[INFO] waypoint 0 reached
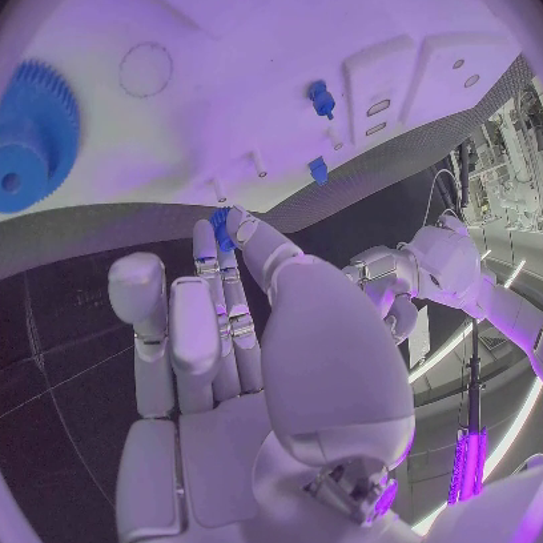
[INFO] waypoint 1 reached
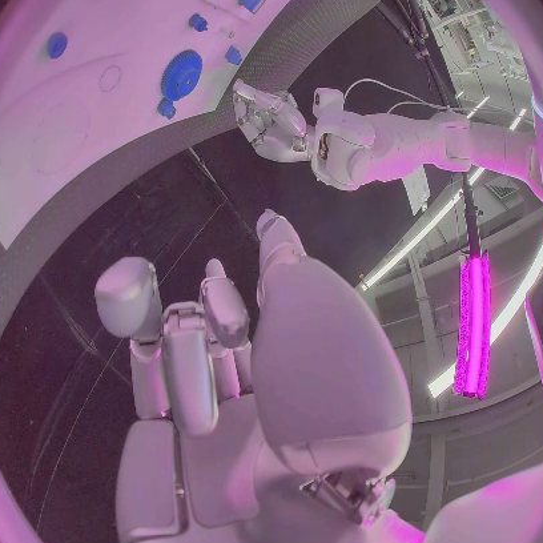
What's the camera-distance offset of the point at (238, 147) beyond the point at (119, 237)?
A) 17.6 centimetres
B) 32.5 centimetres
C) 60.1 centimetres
B

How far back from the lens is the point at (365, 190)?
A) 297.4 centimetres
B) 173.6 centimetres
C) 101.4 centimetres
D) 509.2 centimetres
C

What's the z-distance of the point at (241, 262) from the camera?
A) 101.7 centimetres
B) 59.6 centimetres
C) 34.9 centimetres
A

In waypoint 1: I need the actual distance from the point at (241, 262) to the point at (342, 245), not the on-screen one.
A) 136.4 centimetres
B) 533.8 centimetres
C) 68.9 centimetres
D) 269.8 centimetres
C

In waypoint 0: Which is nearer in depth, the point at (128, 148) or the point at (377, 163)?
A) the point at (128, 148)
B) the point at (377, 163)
A

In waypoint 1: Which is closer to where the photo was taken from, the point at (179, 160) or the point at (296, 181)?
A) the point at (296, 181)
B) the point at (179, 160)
B

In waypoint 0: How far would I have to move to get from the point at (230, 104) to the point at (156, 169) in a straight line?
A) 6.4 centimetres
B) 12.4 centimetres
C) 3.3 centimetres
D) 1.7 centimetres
A

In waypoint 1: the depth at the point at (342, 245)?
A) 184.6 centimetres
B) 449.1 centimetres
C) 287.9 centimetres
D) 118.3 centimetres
D

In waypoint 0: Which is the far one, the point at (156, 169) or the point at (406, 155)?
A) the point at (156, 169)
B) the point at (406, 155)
B

